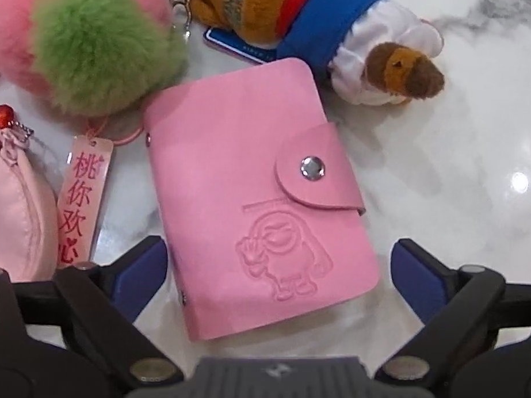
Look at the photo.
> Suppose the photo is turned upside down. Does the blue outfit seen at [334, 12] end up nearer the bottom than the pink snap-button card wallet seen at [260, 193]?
Yes.
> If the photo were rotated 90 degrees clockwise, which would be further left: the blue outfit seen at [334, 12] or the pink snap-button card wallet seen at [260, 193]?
The pink snap-button card wallet.
